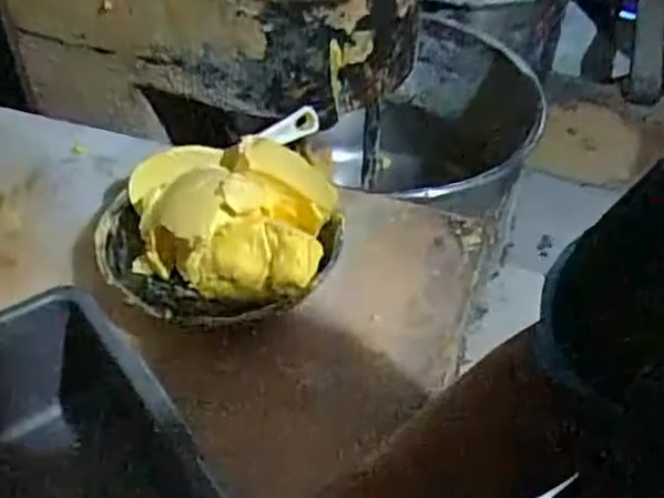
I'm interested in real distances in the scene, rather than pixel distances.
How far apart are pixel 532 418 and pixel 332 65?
679 millimetres

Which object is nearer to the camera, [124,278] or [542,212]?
[124,278]

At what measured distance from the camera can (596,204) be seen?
2073 millimetres

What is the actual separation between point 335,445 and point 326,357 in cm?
8.2

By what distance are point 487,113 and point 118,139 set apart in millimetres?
850

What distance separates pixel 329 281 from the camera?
0.776m

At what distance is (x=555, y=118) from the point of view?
2.332 meters

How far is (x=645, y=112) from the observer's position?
2.484 metres

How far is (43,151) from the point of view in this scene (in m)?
1.027

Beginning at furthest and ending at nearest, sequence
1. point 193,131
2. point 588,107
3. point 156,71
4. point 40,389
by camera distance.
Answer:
1. point 588,107
2. point 193,131
3. point 156,71
4. point 40,389

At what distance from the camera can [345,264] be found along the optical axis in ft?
2.624

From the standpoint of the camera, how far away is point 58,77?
1.275 m

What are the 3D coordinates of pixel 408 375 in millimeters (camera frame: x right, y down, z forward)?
(75, 124, 747)

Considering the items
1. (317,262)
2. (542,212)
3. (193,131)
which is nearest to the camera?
(317,262)

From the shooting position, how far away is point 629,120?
8.112 ft

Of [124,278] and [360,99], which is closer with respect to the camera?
[124,278]

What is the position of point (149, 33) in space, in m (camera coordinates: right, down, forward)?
(-0.244, -0.288, 1.046)

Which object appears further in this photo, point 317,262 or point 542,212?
point 542,212

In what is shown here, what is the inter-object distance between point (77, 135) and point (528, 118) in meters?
1.033

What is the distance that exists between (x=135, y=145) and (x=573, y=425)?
0.731 m

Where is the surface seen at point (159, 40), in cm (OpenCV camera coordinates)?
(-23.2, -28.0, 105.0)

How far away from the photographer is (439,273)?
2.749ft

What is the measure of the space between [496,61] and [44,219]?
3.049ft
